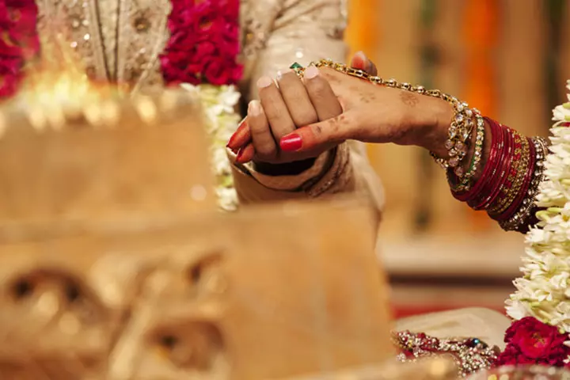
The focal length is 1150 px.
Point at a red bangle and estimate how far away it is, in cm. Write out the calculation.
Pixel: (524, 186)
Edges: (507, 219), (533, 143)
Size in pixels = sqrt((533 - 507)^2 + (219 - 143)^2) = 80 px
Physical size ≈ 6.3 cm
Distance from the camera = focal length * physical size / size in pixels = 1150 * 6.3 / 80 = 90.6 cm
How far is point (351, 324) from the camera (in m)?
0.593
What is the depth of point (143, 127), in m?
0.591
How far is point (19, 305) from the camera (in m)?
0.566
